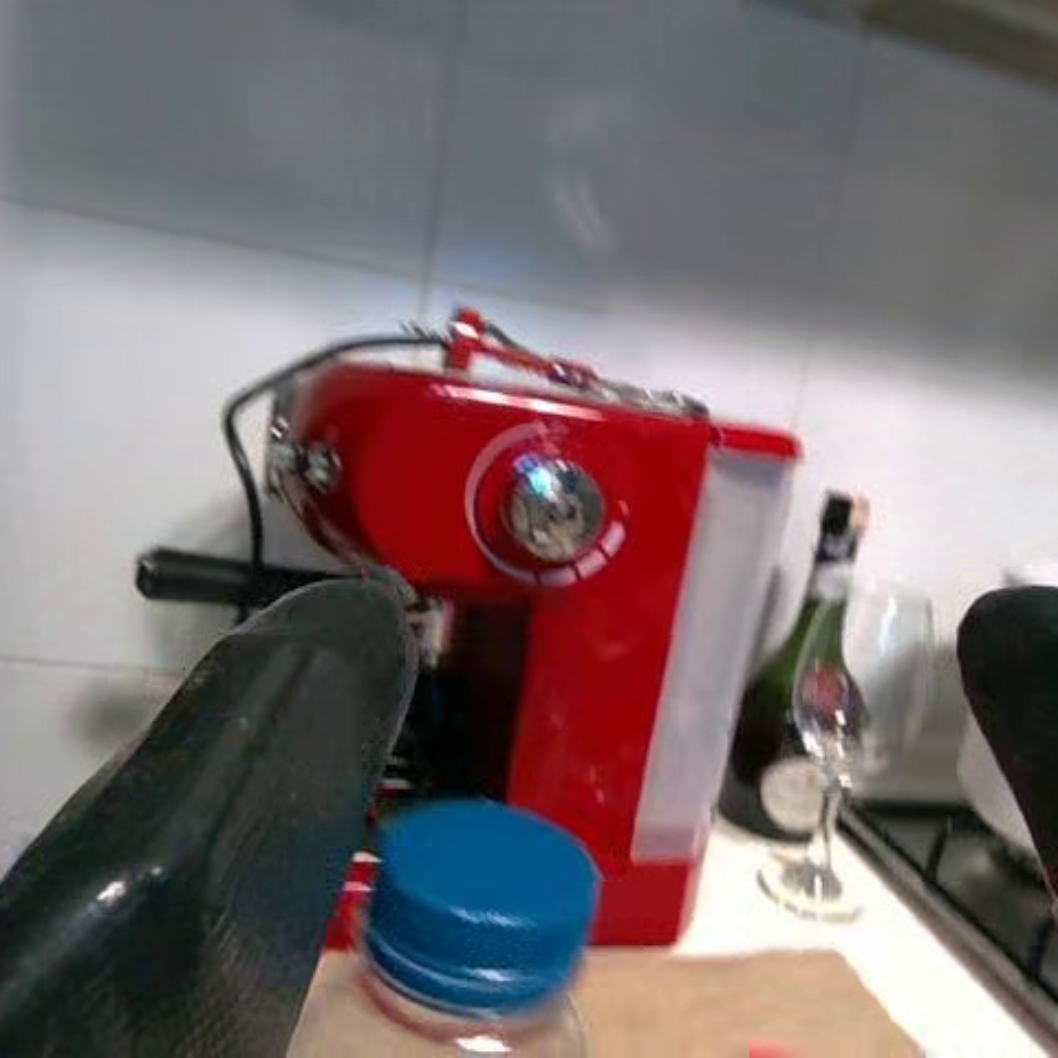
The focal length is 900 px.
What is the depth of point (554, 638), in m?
0.425
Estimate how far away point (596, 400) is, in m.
0.421
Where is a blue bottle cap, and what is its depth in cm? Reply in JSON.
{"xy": [472, 878], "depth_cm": 12.0}
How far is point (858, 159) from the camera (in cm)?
65.9
